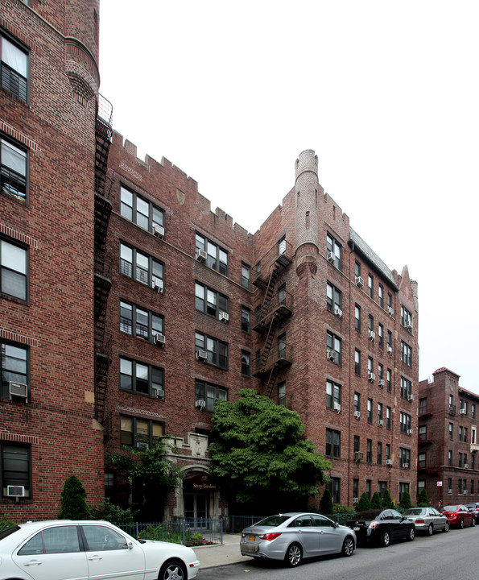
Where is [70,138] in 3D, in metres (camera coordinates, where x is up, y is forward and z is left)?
(5.23, 17.06, 5.82)

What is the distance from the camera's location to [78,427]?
15180 mm

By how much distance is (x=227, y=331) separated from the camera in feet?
93.5

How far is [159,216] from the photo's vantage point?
2575 cm

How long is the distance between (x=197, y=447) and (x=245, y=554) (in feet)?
29.7

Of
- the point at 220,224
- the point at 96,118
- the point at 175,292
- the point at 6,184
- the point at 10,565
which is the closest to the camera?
the point at 10,565

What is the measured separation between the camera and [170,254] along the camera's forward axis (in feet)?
83.7

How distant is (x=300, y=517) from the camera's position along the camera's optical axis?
14.9 m

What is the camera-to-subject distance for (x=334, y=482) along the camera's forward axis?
2786 cm

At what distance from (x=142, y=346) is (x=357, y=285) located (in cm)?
1658

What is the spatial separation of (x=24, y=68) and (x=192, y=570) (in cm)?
1548

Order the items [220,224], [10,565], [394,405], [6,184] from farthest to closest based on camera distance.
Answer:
[394,405], [220,224], [6,184], [10,565]

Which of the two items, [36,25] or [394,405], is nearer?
[36,25]

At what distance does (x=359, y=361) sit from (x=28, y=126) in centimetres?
2435

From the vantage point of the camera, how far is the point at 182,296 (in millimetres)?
25594

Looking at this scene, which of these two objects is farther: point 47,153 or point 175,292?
point 175,292

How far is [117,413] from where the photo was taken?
20.8 m

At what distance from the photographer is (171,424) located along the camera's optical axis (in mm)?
23328

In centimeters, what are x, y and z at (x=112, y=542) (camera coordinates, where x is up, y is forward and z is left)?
(-480, 943, 242)

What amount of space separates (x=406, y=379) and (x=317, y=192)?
18.4 metres

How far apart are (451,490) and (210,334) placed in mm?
33173

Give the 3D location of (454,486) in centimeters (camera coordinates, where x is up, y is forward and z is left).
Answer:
(-1864, 4709, -2043)
